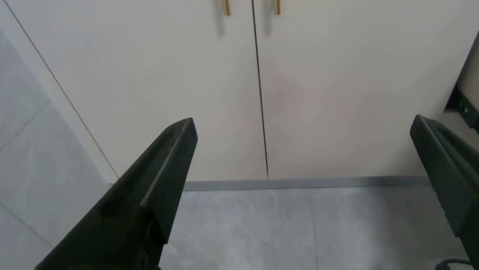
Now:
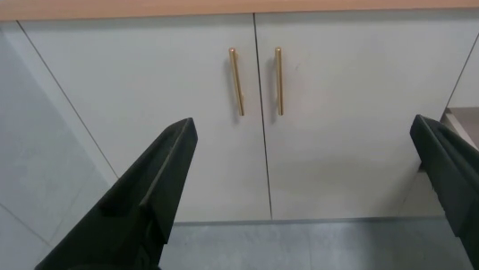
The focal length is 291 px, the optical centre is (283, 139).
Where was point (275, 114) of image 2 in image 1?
[270, 19]
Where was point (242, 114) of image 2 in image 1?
[227, 13]
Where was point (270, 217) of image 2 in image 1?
[266, 175]
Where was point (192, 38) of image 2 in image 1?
out of view
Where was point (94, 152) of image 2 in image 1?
[46, 75]
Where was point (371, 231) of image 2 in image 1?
[383, 197]
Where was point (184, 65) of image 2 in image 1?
out of view
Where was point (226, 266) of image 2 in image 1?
[214, 234]
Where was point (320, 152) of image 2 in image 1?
[327, 81]
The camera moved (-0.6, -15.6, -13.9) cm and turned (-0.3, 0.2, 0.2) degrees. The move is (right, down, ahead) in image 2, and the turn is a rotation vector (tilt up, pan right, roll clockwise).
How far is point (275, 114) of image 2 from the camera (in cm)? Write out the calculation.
Same point in image 1: (270, 19)
Lens distortion: small
With the camera's turn undone = (270, 19) rotated by (0.3, -0.2, -0.2) degrees = (269, 17)
Shift in y = 17 - 114 = -97 px
Pixels from centre = 17 - 139 = -122 px
Depth = (focal length × move down - pixels from centre × move ahead) / shift = (291 × (-15.6) - (-122) × (-13.9)) / (-97) = (-4539.6 - 1695.8) / (-97) = -6235.4 / (-97) = 64.3 cm
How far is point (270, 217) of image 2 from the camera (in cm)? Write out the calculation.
Same point in image 1: (266, 175)
Lens distortion: small
With the camera's turn undone = (266, 175) rotated by (0.3, -0.2, -0.2) degrees = (265, 174)
Shift in y = 174 - 217 = -43 px
Pixels from centre = 174 - 139 = 35 px
Depth = (focal length × move down - pixels from centre × move ahead) / shift = (291 × (-15.6) - 35 × (-13.9)) / (-43) = (-4539.6 - (-486.5)) / (-43) = -4053.1 / (-43) = 94.3 cm
